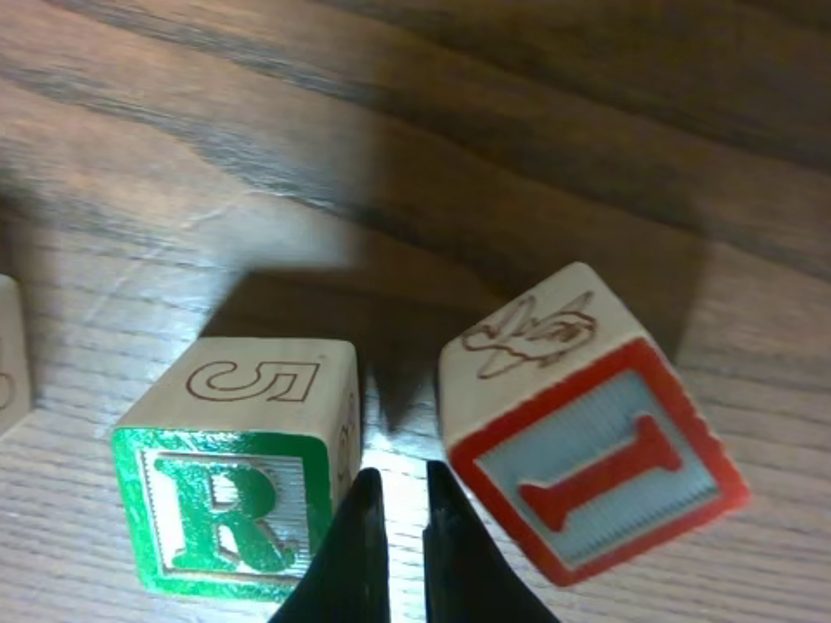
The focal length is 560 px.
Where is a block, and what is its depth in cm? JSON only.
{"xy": [587, 456], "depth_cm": 7.0}
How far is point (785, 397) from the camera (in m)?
0.10
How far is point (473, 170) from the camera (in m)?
0.09
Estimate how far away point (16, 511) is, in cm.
12.1
